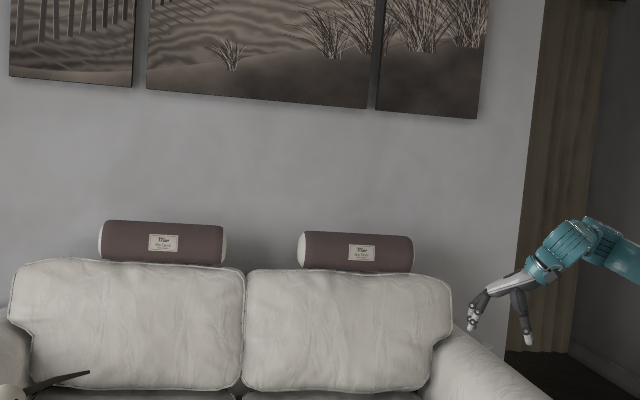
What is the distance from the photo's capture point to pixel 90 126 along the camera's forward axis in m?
2.196

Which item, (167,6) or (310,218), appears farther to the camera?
(310,218)

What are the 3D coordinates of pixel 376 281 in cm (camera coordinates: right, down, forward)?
(20.3, 29.3, 218.4)

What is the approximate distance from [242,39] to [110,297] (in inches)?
40.08

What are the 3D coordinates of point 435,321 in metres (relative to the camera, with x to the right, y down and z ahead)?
(0.418, 0.440, 2.197)

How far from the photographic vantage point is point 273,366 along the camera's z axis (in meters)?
2.058

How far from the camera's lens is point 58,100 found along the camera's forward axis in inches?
85.38

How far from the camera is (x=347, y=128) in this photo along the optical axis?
2355mm

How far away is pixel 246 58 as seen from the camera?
7.313 ft

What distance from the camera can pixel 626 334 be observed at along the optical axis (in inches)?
144.30

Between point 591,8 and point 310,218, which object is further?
point 591,8

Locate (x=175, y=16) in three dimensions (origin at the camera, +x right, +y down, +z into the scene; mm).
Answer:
(-517, -656, 2171)

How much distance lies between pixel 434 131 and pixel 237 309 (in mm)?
1037

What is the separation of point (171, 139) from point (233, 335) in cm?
75.4

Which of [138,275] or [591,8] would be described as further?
[591,8]

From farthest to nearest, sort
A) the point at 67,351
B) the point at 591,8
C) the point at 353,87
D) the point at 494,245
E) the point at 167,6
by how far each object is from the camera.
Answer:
the point at 591,8, the point at 494,245, the point at 353,87, the point at 167,6, the point at 67,351

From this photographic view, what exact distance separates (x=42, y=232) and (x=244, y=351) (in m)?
0.861

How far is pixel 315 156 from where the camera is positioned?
92.37 inches

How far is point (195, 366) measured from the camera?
2011 mm

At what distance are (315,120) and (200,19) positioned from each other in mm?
557

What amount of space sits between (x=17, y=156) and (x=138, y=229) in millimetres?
543

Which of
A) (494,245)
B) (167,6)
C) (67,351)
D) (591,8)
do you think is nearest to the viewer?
(67,351)

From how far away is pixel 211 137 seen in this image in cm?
227.2
